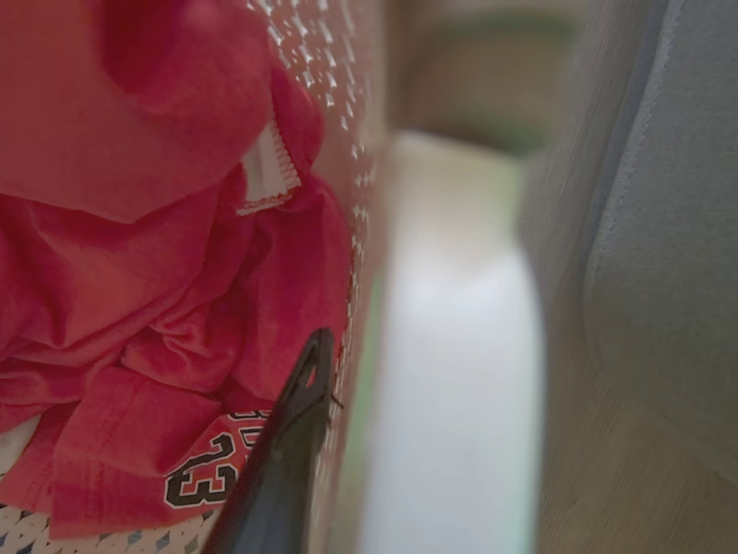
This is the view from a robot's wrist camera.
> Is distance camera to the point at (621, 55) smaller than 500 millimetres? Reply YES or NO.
YES.
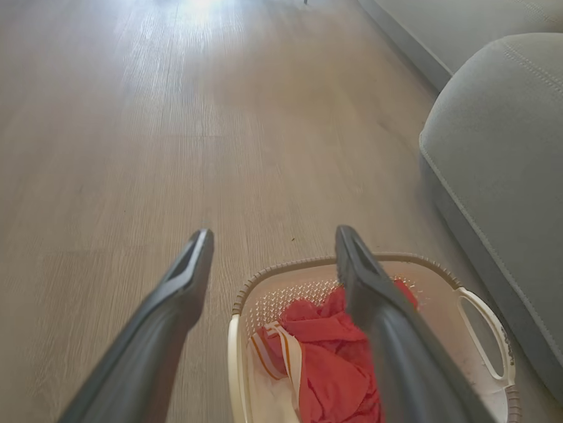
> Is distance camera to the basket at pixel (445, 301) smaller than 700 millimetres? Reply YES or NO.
YES.
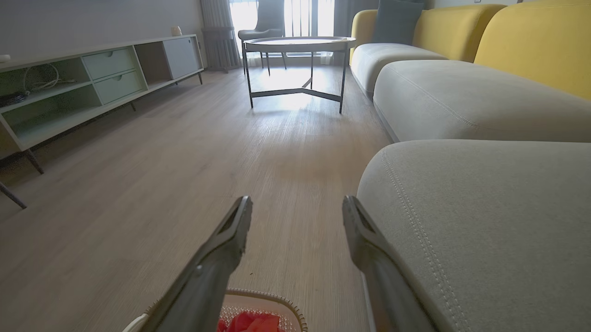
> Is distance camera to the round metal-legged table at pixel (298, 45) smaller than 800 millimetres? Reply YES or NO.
NO.
